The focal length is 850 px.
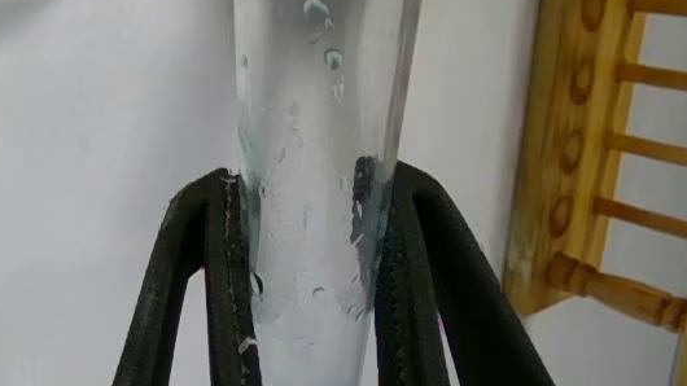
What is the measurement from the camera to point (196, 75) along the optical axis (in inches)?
9.16

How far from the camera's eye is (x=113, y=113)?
0.215 meters

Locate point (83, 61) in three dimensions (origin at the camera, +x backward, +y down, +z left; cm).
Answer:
(-20.5, -3.3, 6.5)

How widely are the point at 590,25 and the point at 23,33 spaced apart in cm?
23.4

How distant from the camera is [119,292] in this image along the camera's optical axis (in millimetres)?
231

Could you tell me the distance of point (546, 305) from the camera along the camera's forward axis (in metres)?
0.390

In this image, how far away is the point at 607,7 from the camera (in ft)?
1.162

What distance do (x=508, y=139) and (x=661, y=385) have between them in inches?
11.51

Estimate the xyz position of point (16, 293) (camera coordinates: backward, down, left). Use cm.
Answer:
(-20.6, 2.6, 8.3)

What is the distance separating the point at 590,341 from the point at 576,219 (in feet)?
0.369

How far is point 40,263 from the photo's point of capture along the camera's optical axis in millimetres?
209

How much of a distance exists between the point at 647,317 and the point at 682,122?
0.532ft

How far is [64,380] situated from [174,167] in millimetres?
67

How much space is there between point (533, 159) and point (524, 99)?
2.5 cm

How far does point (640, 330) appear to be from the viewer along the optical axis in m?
0.518

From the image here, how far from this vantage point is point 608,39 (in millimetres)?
362

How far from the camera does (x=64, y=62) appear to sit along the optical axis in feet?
0.659

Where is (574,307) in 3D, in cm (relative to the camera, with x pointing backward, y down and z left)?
(-44.5, 5.9, -11.6)
